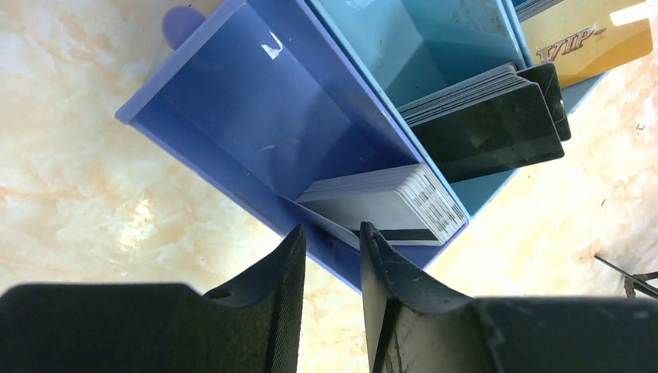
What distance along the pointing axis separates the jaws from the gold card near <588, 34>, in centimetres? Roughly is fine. 10
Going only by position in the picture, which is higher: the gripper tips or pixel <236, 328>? the gripper tips
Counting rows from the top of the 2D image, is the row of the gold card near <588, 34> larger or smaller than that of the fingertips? smaller
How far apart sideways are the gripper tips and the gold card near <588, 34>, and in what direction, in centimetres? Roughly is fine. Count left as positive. -14
